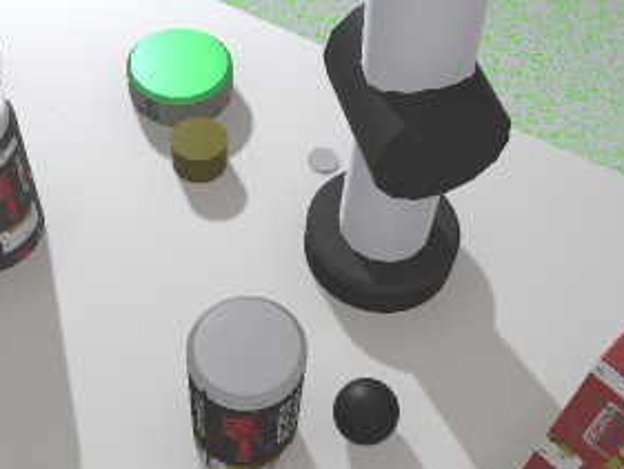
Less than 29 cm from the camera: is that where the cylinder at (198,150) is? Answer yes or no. No
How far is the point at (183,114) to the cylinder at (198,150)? 4.7 cm
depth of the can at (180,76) 73.2 cm
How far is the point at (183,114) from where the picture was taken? 73.1 cm
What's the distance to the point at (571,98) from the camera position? 203.0 cm
